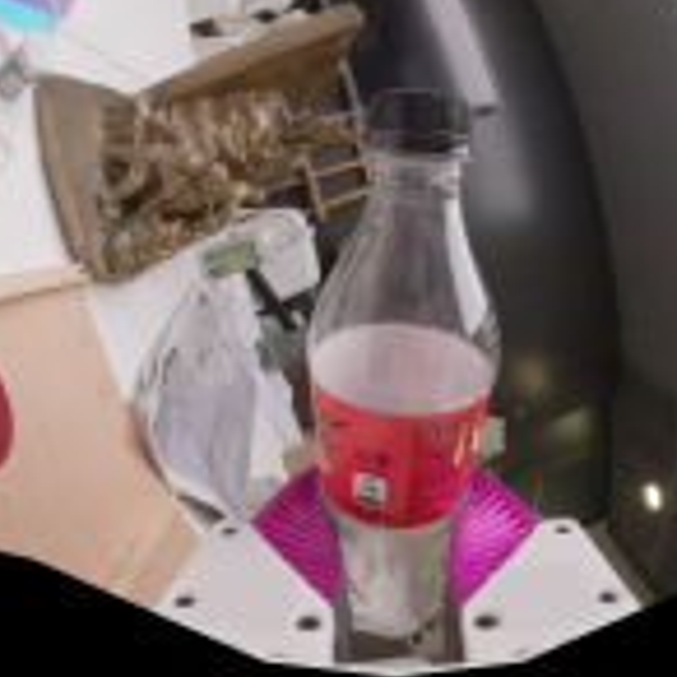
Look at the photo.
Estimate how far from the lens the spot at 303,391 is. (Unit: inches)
Its depth is about 82.2 inches.
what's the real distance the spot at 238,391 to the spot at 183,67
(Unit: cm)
Around 80.0 centimeters.
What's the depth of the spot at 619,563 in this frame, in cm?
286.6 centimeters.
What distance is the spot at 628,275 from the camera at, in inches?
84.9 inches from the camera.
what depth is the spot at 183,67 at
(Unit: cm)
Its depth is about 79.3 centimeters.
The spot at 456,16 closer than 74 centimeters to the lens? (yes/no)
no
